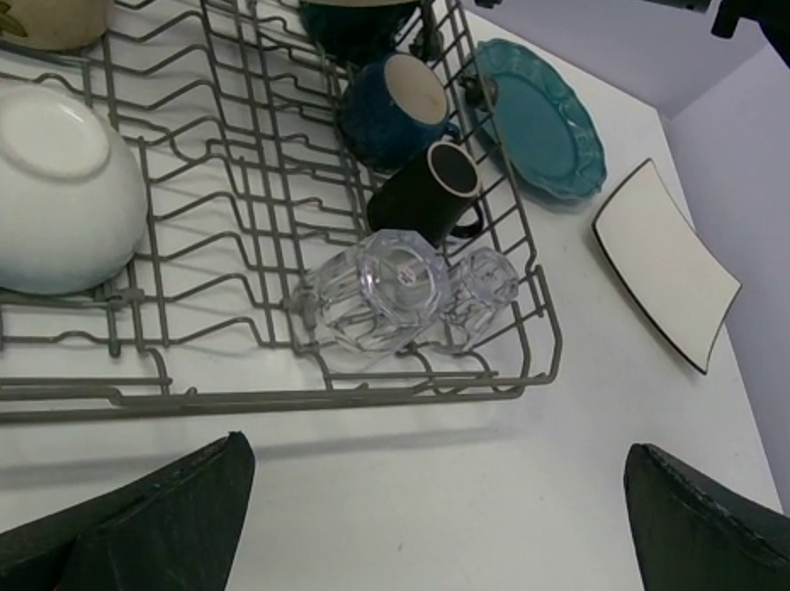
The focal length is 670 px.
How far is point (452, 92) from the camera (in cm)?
58.8
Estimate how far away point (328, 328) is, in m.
0.440
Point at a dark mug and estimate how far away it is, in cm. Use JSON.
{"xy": [425, 197], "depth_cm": 49.7}
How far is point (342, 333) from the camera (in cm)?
43.5
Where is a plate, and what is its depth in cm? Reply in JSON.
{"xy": [554, 150], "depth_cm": 75.1}
